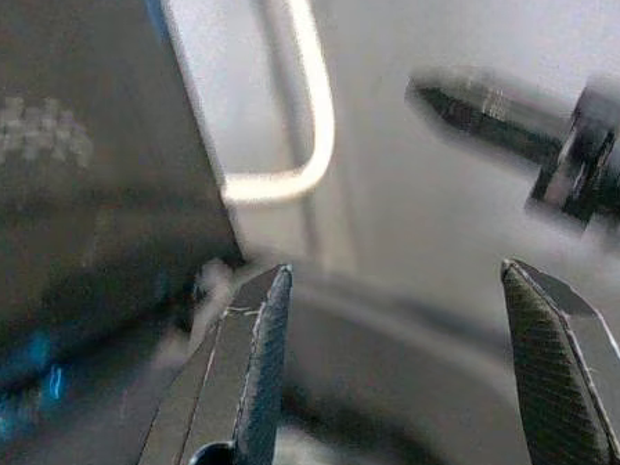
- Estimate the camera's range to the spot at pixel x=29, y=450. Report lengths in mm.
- 299 mm, roughly.
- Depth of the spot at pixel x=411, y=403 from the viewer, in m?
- Somewhere near 0.329 m.
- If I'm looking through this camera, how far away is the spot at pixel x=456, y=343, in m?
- Approximately 0.305 m.
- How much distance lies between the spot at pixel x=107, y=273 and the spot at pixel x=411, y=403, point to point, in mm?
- roughly 201 mm
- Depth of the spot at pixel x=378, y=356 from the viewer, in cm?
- The spot at pixel x=378, y=356 sits about 33.7 cm away.
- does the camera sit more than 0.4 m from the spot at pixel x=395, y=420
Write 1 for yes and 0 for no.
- 0
